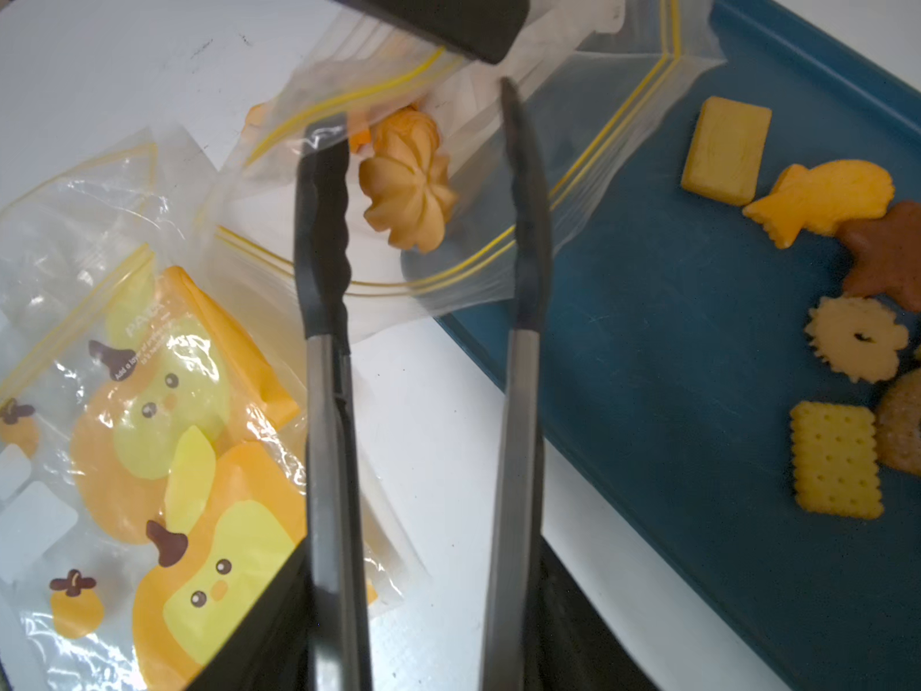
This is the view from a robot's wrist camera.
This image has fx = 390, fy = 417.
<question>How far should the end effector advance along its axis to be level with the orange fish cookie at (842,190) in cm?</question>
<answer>14.9 cm.</answer>
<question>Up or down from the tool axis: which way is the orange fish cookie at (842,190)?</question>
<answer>Up.</answer>
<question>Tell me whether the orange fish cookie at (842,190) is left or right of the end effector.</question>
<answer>Right.</answer>
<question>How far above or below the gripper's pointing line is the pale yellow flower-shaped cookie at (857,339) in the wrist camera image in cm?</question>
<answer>Up: 0.2 cm.</answer>
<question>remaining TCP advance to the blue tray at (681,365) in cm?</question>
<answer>11.5 cm.</answer>
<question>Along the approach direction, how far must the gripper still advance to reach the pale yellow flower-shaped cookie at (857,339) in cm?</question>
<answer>11.1 cm.</answer>
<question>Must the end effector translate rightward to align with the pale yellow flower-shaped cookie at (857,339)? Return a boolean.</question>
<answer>True</answer>
